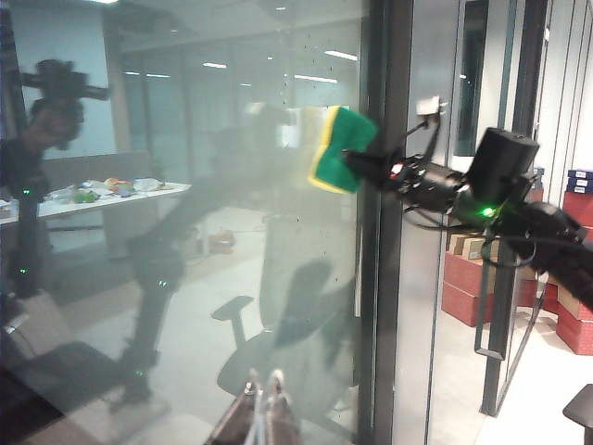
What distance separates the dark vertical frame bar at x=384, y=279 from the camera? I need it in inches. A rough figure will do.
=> Its depth is about 31 in.
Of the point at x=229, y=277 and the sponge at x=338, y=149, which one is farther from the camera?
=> Probably the point at x=229, y=277.
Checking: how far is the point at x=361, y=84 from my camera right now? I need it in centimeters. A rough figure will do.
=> The camera is 72 cm from the point at x=361, y=84.
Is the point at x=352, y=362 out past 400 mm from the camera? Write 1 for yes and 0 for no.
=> 1
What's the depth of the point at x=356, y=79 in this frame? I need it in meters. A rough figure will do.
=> The camera is 0.71 m from the point at x=356, y=79.
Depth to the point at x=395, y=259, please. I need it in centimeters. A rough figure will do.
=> It's roughly 77 cm from the lens.
